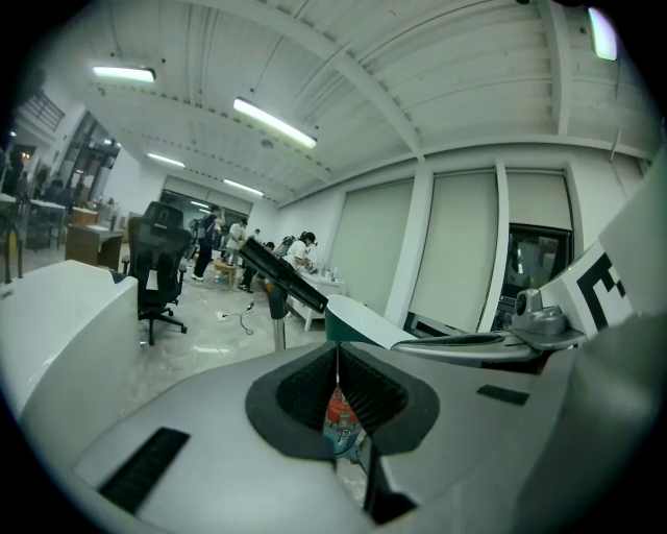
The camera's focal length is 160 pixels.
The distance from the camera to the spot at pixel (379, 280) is 2.18 m.
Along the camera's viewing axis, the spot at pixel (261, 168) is 3.44 m out.
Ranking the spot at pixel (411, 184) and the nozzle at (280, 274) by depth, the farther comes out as the spot at pixel (411, 184).
